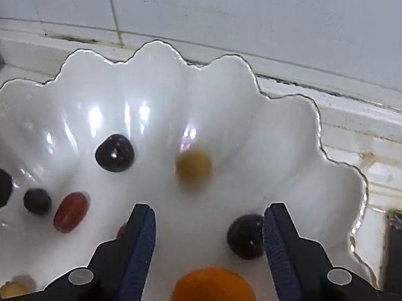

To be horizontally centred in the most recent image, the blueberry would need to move right.
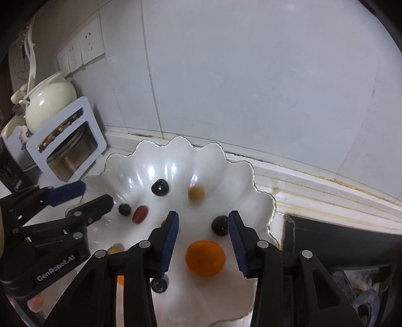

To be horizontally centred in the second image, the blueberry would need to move right.
